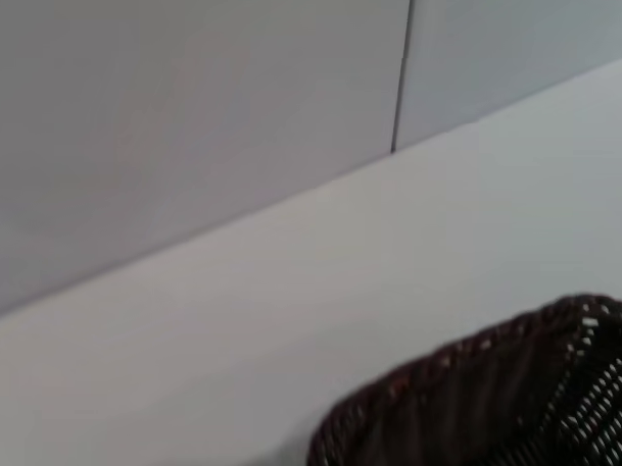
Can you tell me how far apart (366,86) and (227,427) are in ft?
0.977

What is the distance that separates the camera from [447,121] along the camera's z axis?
0.641 meters

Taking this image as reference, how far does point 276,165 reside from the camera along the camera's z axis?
0.544m

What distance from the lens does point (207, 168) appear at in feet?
1.648

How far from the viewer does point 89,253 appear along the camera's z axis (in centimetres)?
50.2

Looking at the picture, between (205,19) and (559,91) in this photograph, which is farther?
(559,91)

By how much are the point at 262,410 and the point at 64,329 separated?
17.6cm

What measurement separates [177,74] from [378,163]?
259 millimetres

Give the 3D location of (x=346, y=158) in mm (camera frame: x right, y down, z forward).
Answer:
(34, -71, 591)

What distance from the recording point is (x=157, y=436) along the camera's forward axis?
1.431 feet

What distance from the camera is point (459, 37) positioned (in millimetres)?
557

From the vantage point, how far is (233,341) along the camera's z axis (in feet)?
1.603

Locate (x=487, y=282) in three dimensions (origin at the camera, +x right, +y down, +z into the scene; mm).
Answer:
(148, 42, 523)

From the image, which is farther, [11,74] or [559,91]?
[559,91]

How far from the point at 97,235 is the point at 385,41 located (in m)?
0.277

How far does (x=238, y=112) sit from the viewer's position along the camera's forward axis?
0.475 meters

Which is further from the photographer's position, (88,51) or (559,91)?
(559,91)
